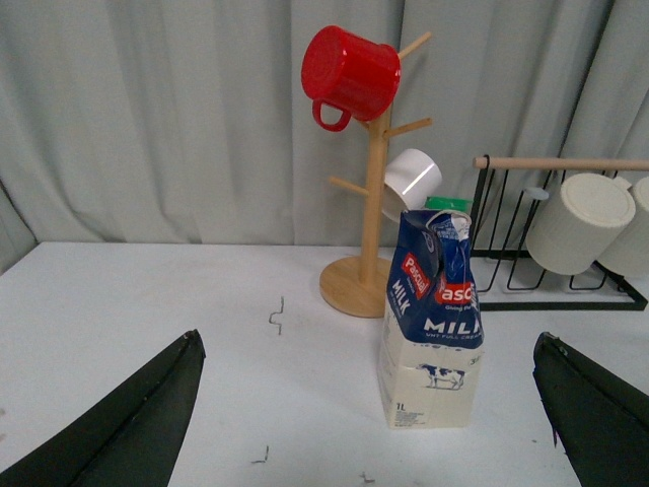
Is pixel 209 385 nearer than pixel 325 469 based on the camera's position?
No

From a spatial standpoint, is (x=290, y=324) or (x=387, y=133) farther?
(x=290, y=324)

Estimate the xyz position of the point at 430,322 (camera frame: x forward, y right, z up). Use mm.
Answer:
(298, 78, -53)

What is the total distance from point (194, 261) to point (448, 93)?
1.363 feet

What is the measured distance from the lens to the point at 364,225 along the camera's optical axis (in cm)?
48.8

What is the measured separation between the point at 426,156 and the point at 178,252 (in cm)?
38.8

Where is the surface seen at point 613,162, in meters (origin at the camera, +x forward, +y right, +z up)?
(0.486, 0.350, 0.105)

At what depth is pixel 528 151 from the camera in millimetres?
532

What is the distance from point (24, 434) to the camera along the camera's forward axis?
35.3cm

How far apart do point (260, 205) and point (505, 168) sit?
0.326 metres

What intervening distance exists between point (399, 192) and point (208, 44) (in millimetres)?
270

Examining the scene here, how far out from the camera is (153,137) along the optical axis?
0.518 m

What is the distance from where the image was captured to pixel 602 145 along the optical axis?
20.71 inches

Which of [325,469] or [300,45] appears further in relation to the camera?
[300,45]

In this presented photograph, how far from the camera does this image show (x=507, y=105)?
0.508 m

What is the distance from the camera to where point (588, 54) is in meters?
0.478

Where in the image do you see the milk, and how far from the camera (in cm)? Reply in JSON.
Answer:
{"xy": [432, 335], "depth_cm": 30.3}

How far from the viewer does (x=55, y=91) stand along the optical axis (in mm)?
483
